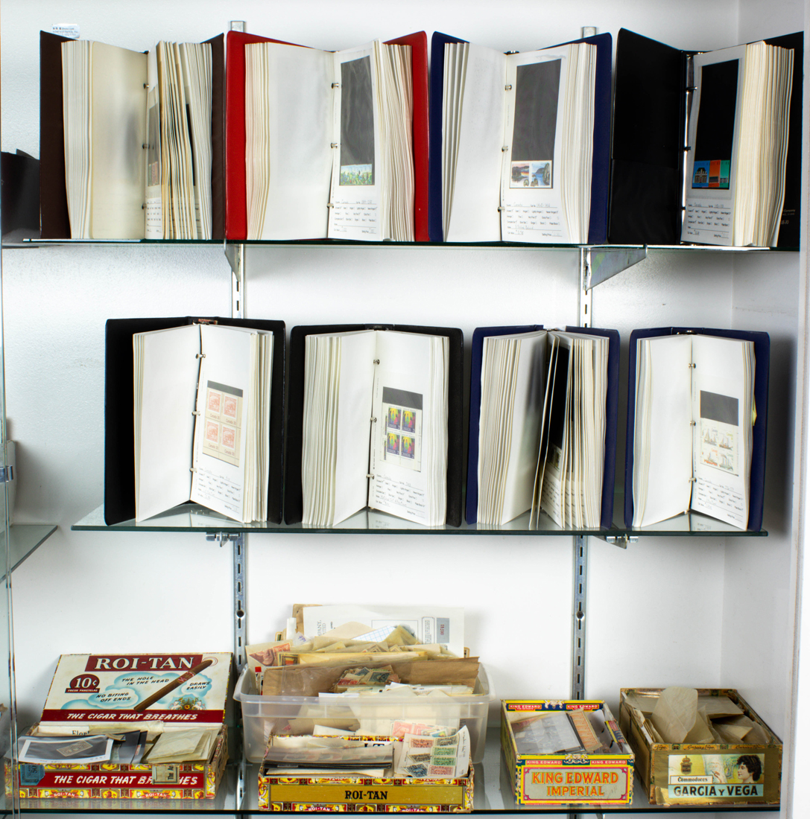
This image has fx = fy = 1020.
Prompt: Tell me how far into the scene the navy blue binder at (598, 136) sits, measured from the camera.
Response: It's roughly 110.1 cm from the lens.

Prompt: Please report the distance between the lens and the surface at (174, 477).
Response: About 115.3 cm from the camera.

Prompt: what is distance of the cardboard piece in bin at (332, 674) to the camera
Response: Approximately 116.0 cm.

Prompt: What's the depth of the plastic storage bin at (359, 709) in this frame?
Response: Approximately 114.9 cm.

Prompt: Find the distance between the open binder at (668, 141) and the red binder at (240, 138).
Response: Approximately 47.2 cm.

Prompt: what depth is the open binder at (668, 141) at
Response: The depth is 113.6 cm.

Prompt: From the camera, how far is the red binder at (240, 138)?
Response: I'd estimate 109.5 cm.

